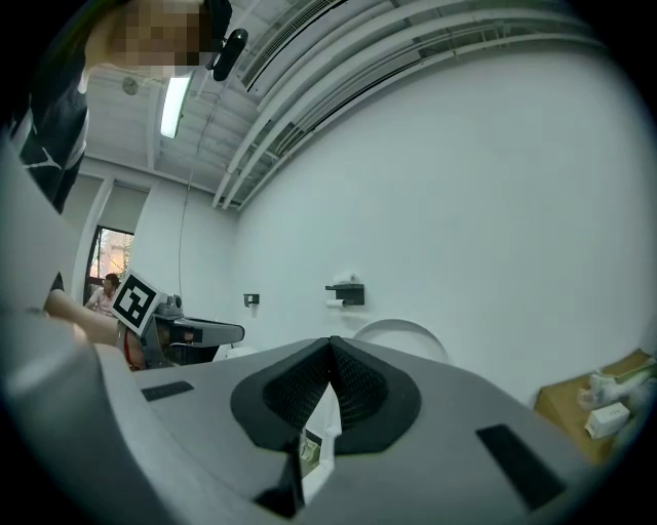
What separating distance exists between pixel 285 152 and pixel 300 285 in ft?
4.722

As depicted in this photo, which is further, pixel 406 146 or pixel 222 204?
pixel 222 204

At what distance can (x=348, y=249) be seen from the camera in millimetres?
819

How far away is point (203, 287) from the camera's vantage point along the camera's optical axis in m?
1.871

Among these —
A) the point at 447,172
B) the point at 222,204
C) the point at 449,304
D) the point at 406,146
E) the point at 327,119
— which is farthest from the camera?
the point at 222,204

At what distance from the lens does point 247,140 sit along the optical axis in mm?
1216

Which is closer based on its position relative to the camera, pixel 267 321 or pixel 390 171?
pixel 390 171

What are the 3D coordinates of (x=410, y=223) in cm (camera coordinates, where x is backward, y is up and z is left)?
(-61.9, 16.6, -35.4)

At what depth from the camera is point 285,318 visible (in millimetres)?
1080

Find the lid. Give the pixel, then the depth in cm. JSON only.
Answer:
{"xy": [406, 332], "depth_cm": 39.7}

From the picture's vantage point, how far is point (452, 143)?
1.667 ft

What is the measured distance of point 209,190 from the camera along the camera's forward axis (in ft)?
6.469

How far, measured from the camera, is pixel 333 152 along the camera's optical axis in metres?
1.070

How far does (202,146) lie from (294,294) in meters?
2.207

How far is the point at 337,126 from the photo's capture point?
1.115 meters

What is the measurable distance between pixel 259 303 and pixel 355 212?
1.201m

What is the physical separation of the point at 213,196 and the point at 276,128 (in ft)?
5.956

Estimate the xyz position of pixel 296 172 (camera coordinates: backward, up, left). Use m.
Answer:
(-1.377, 0.863, 0.316)
